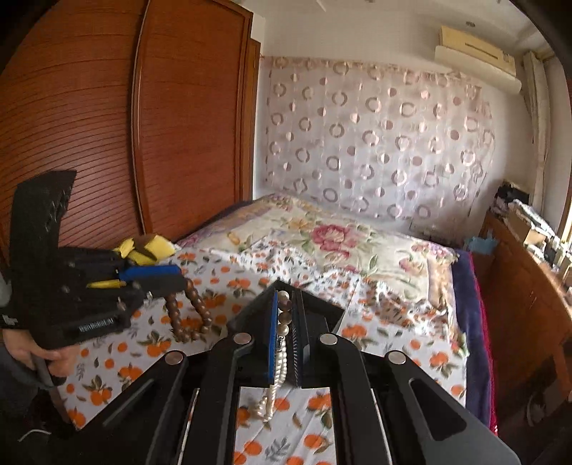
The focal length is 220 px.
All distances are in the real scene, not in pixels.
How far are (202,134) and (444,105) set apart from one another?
1920mm

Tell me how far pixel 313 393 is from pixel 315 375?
24.1cm

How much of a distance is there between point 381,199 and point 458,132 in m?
1.012

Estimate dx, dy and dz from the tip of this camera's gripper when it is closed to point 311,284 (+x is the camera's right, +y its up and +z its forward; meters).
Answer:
(0.098, -0.125, 0.692)

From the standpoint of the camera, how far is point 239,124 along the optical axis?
1.222 m

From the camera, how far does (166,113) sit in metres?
0.762

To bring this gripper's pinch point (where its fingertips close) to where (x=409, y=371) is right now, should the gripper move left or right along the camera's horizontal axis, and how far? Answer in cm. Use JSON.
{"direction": "right", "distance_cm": 4.1}

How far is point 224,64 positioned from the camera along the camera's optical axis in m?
0.907

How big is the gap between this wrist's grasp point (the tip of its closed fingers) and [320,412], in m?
0.209

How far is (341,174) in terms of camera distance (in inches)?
78.51

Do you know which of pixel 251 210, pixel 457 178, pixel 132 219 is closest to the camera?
pixel 132 219

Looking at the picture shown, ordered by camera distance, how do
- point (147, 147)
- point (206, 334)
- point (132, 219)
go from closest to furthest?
point (206, 334), point (147, 147), point (132, 219)

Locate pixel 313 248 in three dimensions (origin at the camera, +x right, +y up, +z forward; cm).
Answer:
(14.3, -3.2, 110.3)

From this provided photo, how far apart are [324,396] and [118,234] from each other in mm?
975

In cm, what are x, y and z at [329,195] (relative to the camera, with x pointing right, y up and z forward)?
(44.8, 45.8, 214.3)

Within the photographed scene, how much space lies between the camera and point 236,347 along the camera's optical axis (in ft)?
0.239

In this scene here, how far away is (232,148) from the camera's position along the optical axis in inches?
49.67

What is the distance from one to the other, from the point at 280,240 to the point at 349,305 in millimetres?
522

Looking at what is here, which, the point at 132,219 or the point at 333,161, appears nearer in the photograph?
the point at 132,219

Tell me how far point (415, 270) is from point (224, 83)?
1436 mm

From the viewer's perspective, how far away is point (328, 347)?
73 mm

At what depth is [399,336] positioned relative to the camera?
32.5cm

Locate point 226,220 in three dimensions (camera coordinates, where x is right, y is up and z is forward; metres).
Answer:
(-0.316, 0.115, 1.166)

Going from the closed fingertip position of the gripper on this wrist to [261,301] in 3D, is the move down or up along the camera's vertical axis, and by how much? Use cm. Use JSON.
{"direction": "down", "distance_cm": 5.6}

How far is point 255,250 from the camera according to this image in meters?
1.011

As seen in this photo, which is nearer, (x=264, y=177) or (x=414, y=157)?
(x=414, y=157)

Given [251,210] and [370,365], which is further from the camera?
[251,210]
